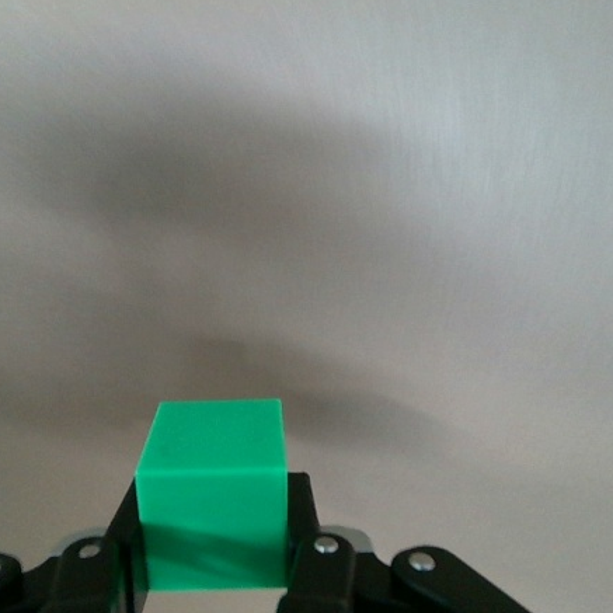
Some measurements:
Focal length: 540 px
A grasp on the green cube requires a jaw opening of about three centimetres.
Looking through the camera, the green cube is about twelve centimetres away.
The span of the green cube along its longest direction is five centimetres.
